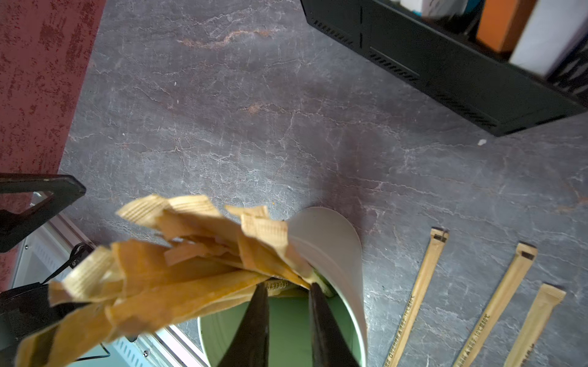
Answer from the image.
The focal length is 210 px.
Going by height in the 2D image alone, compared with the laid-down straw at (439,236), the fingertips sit lower.
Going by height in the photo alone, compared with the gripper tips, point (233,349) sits lower.
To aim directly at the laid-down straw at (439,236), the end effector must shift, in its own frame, down.
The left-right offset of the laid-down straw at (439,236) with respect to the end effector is 16 cm right.
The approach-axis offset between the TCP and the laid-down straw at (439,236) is 11 cm.
